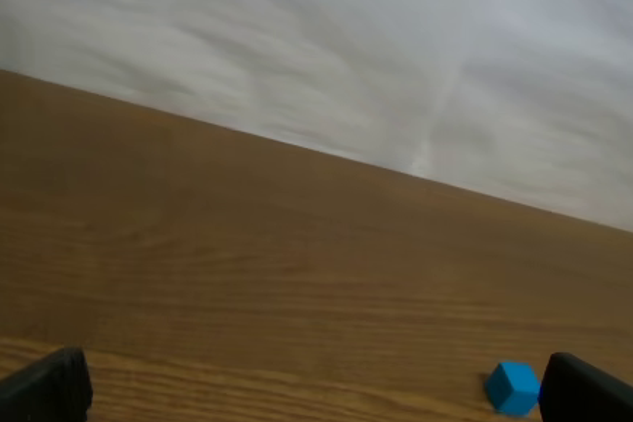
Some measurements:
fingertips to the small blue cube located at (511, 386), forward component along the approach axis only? 7.1 in more.
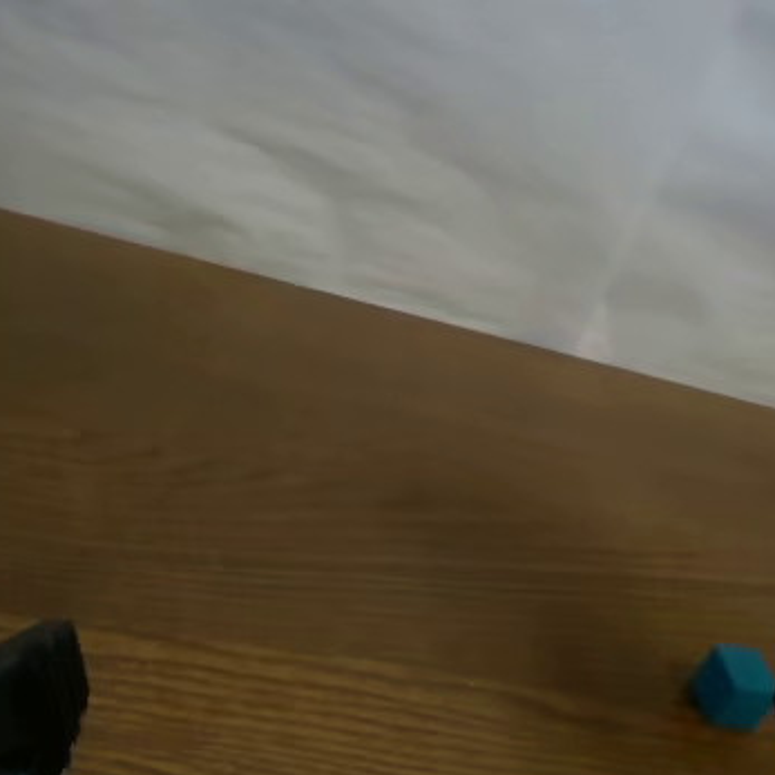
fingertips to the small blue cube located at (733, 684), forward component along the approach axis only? 7.0 in more.
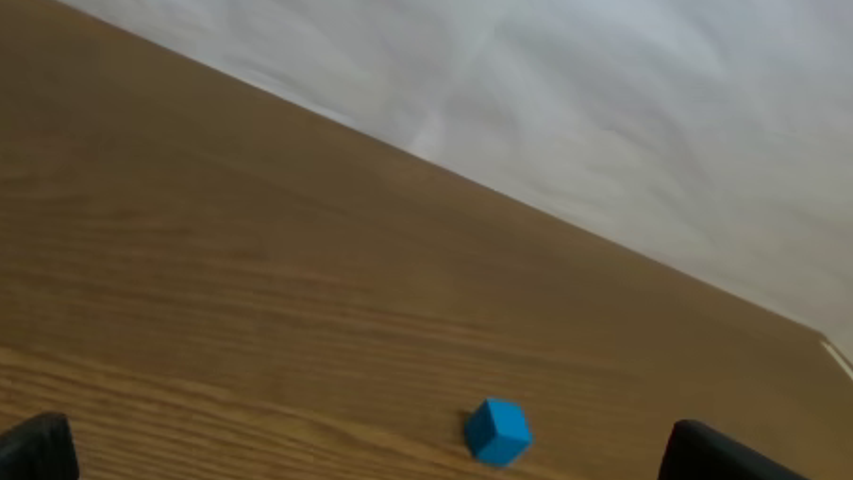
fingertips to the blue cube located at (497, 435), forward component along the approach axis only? 7.8 in more.
